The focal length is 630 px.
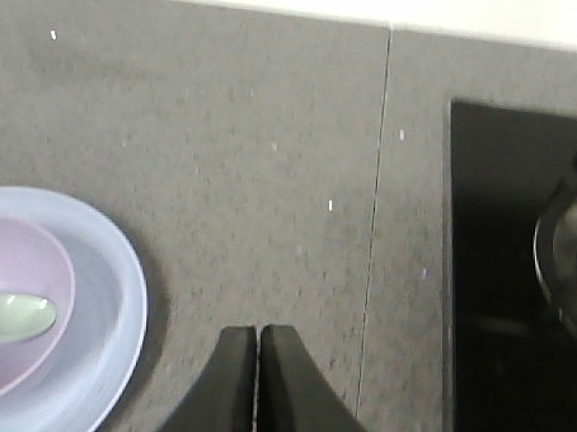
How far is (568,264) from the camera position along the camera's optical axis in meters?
0.463

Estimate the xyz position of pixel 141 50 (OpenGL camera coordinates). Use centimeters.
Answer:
(-14.4, 16.3, -61.1)

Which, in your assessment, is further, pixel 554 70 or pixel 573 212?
pixel 554 70

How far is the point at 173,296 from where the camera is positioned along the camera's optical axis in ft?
1.449

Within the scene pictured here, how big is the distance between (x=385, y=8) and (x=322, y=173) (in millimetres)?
215

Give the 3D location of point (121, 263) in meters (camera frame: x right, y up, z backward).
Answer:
(-0.115, -0.033, -0.430)

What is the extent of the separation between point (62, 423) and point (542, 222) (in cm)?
36.8

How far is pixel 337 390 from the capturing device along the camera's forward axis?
0.407 meters

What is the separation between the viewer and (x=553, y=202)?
510 mm

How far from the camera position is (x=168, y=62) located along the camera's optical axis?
60.1 cm

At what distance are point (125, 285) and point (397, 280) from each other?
0.634 ft

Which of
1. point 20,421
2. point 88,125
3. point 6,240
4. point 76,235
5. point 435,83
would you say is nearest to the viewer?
point 20,421

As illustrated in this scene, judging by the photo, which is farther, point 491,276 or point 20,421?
point 491,276

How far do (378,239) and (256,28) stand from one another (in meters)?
0.280

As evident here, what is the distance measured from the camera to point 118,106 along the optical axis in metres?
0.561

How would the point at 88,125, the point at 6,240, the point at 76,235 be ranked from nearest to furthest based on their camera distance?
the point at 6,240 → the point at 76,235 → the point at 88,125

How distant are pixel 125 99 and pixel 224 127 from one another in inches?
3.85

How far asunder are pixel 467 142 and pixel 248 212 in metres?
0.203

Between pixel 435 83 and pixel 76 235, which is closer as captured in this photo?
pixel 76 235

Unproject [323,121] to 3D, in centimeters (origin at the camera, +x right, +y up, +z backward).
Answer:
(3.1, 8.5, -56.2)

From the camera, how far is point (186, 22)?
0.641 metres

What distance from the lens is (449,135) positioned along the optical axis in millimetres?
560

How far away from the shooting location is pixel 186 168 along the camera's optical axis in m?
0.519
